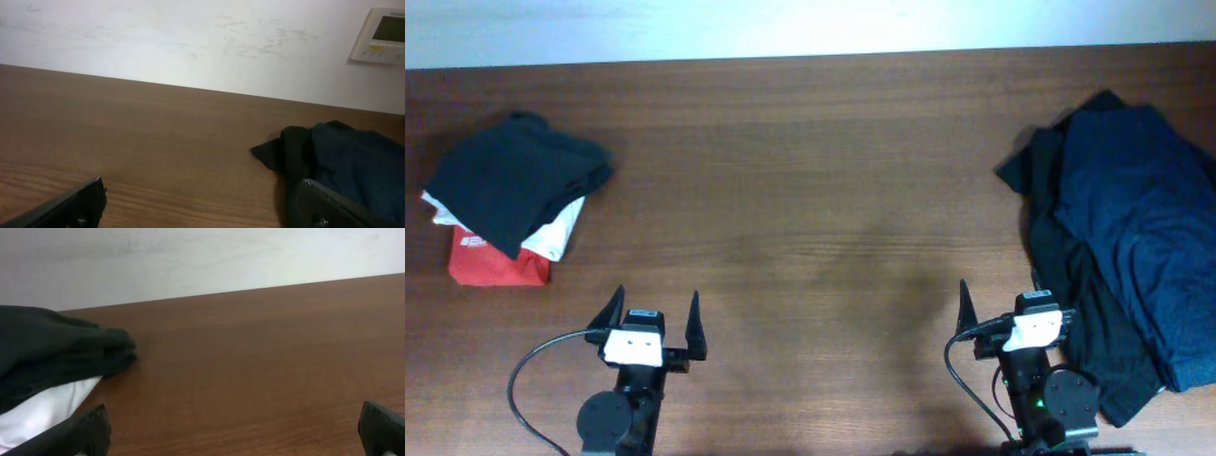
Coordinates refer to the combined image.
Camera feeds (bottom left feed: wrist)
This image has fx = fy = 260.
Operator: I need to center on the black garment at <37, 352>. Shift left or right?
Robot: Should be left.
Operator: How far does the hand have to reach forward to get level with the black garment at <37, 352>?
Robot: Estimated 15.9 cm.
